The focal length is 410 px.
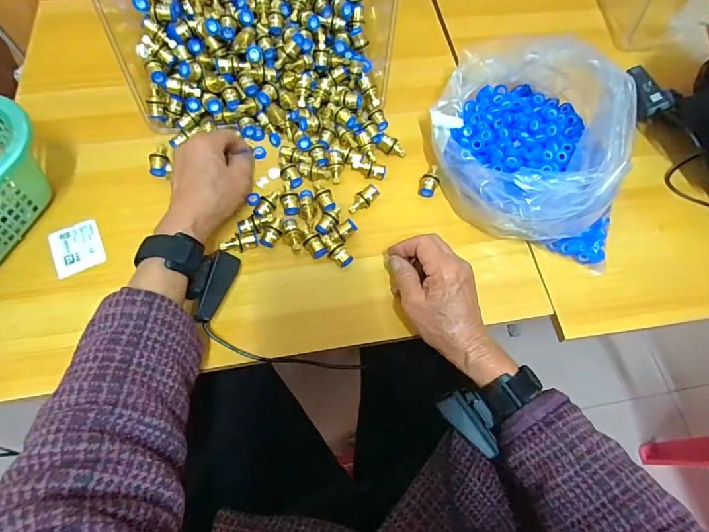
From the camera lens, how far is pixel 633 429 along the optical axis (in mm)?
873

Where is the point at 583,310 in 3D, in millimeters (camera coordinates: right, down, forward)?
(241, 47, 433)

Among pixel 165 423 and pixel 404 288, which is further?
pixel 404 288

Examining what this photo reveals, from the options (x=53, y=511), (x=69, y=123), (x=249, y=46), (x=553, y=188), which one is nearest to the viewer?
(x=53, y=511)

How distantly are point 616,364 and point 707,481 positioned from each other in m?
0.25

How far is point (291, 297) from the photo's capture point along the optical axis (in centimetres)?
44.2

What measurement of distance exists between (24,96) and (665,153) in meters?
0.83

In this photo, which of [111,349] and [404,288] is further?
[404,288]

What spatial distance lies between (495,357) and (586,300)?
147 mm

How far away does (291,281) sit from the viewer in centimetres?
44.8

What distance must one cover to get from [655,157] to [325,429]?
0.68 metres

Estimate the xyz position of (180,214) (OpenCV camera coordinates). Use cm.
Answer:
(-15.4, -4.6, 36.5)

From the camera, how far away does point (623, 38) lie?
0.61 m

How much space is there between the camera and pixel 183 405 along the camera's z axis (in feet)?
1.04

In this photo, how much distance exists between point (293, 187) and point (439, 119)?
7.57 inches

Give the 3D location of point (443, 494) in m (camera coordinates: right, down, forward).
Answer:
(0.082, 0.211, 0.380)

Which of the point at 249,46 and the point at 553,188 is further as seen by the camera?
the point at 249,46

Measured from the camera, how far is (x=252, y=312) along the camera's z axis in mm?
429

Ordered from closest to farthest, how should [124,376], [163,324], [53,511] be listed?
[53,511] < [124,376] < [163,324]

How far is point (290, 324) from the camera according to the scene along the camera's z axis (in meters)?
0.43

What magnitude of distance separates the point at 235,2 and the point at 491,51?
1.039 ft

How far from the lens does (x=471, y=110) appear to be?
50.9 cm

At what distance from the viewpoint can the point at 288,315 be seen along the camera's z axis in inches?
17.04
